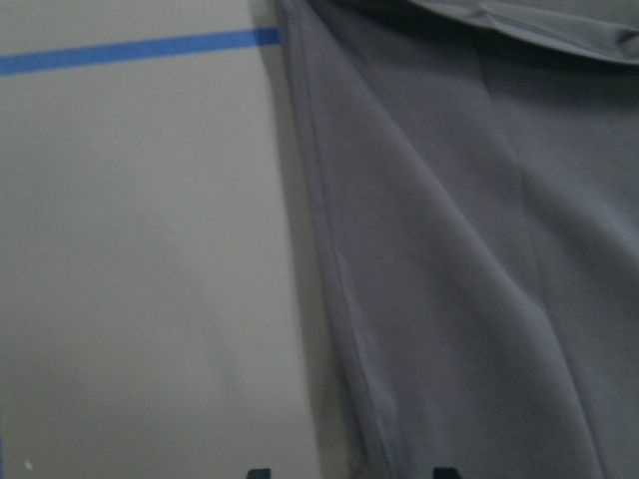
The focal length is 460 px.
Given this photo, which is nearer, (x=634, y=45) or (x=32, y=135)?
(x=32, y=135)

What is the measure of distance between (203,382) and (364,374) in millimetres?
66

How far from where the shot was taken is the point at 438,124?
0.227 meters

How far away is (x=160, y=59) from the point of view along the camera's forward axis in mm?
219

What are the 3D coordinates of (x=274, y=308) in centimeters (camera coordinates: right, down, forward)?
(-1.9, 2.8, 19.6)

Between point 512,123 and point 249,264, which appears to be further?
point 512,123

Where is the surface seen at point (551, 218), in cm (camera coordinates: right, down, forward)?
(11.1, -1.2, 22.2)

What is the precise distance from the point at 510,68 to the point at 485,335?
139 mm

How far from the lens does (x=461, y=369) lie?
0.652ft

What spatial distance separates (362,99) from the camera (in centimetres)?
22.6

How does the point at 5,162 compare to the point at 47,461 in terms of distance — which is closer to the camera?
the point at 47,461

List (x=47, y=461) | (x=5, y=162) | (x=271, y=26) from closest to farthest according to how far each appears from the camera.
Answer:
(x=47, y=461)
(x=5, y=162)
(x=271, y=26)

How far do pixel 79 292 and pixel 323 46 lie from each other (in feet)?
0.525

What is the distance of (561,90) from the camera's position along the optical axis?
0.242m

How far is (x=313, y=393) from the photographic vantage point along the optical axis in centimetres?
18.9

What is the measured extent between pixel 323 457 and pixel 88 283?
0.387ft

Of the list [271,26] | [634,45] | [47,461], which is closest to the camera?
[47,461]

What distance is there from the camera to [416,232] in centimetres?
21.2

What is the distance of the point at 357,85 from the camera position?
228 millimetres

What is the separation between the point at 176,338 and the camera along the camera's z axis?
0.617ft

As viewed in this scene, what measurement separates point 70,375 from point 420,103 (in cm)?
19.6

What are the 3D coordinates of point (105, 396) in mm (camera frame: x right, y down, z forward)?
(-83, 60, 180)

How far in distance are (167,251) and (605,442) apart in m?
0.205
